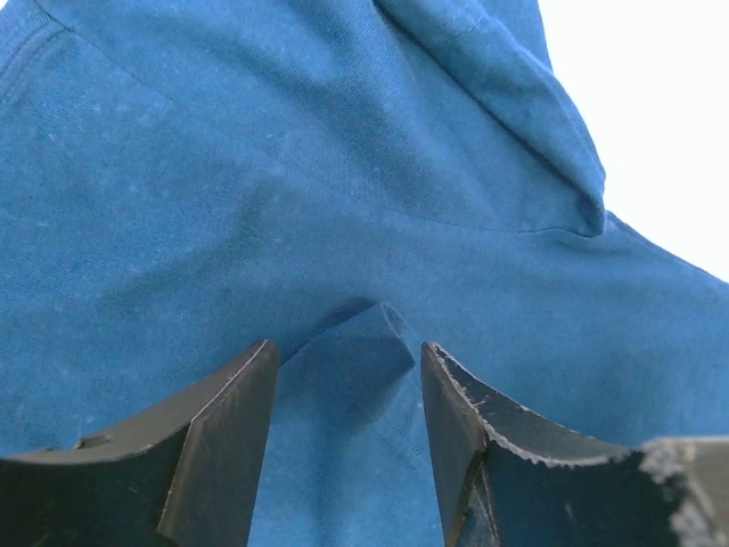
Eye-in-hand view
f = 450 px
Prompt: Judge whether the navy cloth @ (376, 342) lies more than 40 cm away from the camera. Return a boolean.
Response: false

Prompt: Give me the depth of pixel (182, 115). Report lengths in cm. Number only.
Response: 14.0

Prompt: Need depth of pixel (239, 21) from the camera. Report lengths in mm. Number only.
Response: 139

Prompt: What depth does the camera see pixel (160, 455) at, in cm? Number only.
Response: 6.4

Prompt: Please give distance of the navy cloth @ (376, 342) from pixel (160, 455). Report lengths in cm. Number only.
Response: 10.8

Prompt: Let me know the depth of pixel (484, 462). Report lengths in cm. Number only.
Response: 7.0

